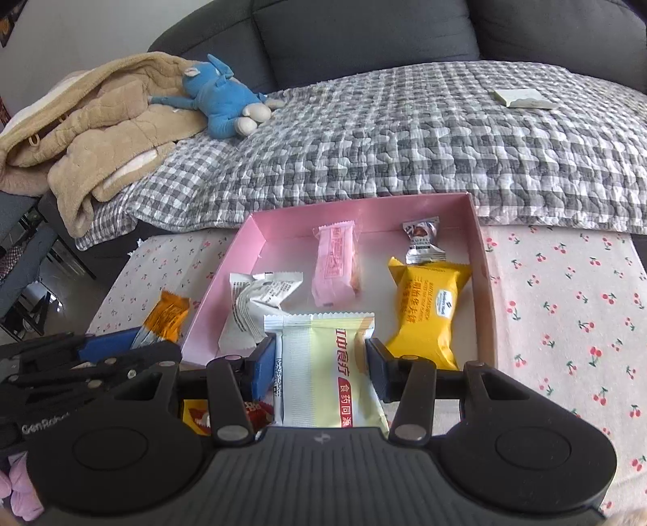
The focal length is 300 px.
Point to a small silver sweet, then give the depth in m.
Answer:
(422,240), 0.271 m

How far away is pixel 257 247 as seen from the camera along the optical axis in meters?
0.364

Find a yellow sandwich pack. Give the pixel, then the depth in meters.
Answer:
(428, 308), 0.199 meters

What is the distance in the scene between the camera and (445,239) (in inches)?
11.46

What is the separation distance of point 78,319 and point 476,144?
6.332 ft

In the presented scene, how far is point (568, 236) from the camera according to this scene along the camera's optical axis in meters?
0.241

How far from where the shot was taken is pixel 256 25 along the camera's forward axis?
0.640 m

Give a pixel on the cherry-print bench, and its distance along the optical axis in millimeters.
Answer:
[566, 308], 200 millimeters

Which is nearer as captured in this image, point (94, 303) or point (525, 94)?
point (525, 94)

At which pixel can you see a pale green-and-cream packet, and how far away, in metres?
(327, 363), 0.135 metres

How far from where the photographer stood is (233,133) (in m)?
0.609

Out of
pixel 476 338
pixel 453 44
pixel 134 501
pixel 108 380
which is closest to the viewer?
pixel 134 501

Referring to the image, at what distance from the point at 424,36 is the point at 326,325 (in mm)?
746

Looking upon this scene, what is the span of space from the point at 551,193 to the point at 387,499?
33.0 centimetres

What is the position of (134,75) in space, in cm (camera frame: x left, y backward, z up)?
(58.8, -65.7, 63.3)

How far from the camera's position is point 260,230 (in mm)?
369

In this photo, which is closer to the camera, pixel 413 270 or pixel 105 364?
pixel 105 364

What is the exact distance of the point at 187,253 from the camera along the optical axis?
0.436 metres

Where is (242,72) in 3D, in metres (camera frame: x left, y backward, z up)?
(0.232, -0.720, 0.597)

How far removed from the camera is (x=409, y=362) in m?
0.095

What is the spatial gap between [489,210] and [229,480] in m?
0.322

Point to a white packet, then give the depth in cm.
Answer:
(258, 299), 25.2 cm
